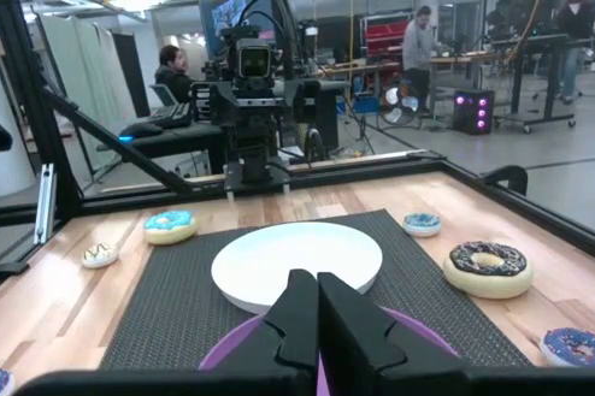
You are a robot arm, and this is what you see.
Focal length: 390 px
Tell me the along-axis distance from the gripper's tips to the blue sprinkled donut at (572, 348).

That'd be 14.8 cm.

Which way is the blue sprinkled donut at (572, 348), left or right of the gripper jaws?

Looks like right.

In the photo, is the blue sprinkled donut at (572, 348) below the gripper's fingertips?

Yes.

